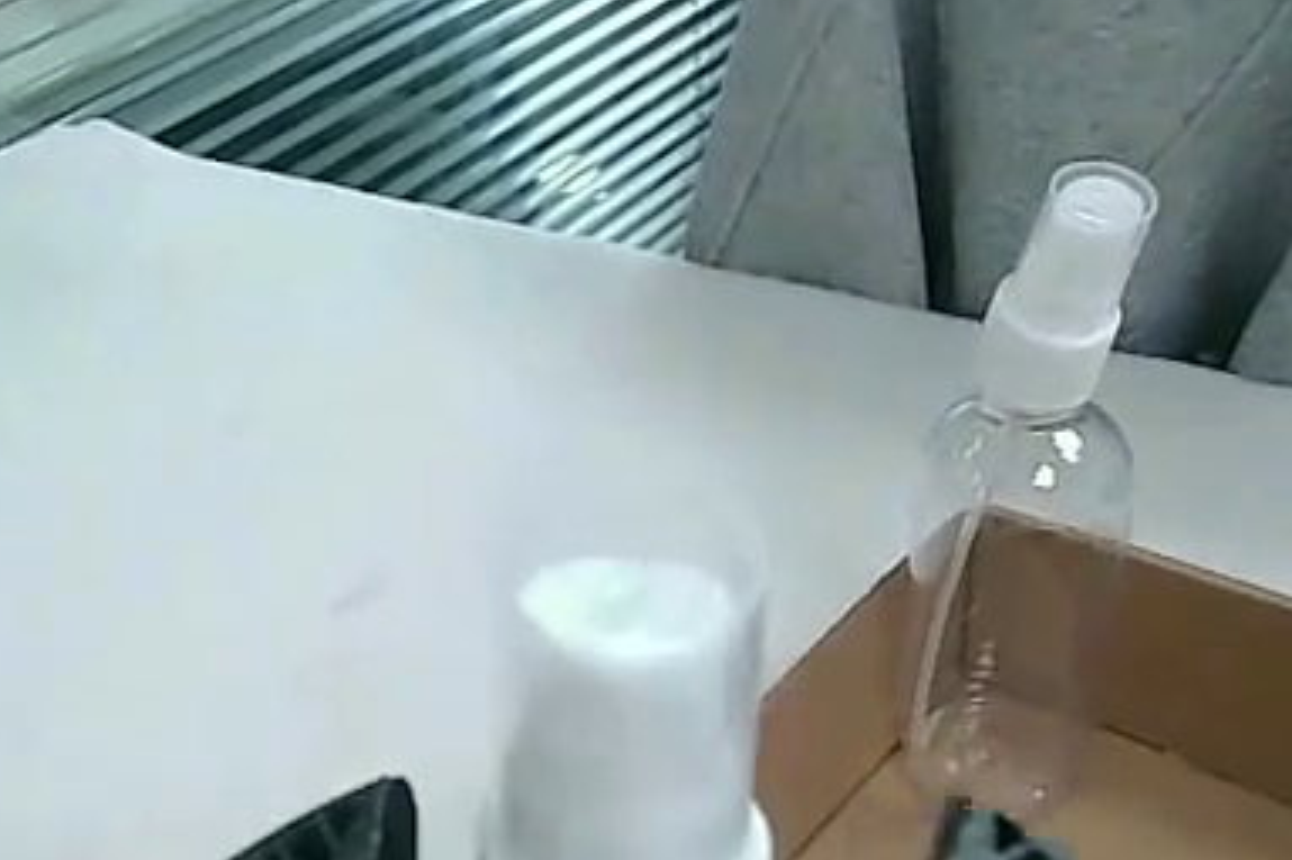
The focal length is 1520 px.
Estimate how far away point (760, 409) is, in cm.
47.4
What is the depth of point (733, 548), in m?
0.421
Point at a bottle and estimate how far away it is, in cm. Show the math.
Location: (1020, 494)
Endpoints: (923, 463), (1131, 504)
Size in pixels = sqrt((1131 - 923)**2 + (504 - 463)**2) = 212 px
Actual size ~ 4.2 cm
Depth = focal length * actual size / size in pixels = 1520 * 4.2 / 212 = 30.1 cm
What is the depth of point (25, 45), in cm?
77.7
